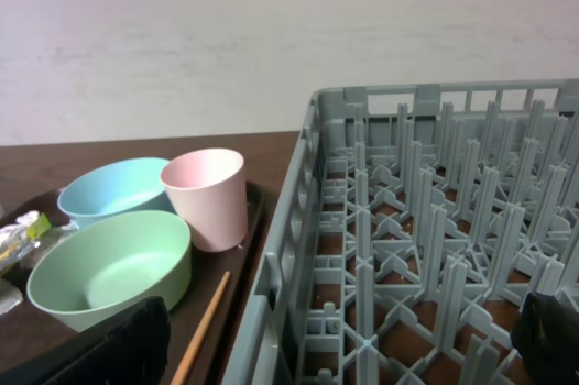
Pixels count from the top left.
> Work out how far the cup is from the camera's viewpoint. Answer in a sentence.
It's roughly 308 millimeters from the lens.
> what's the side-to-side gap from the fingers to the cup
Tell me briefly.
Maybe 112 millimeters to the left.
